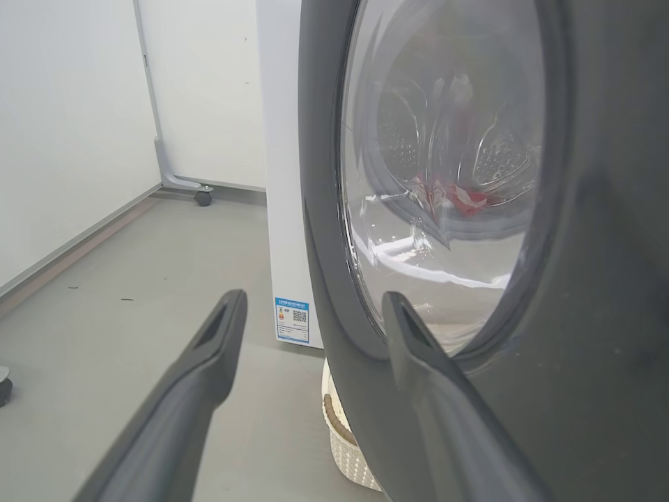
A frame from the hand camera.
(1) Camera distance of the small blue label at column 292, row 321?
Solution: It's about 23.7 inches away.
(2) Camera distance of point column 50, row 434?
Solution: It's about 18.9 inches away.
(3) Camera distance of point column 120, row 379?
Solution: It's about 22.6 inches away.
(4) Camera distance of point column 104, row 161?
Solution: It's about 33.9 inches away.
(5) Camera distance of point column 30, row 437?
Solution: It's about 18.6 inches away.
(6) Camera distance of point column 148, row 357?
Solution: It's about 24.4 inches away.
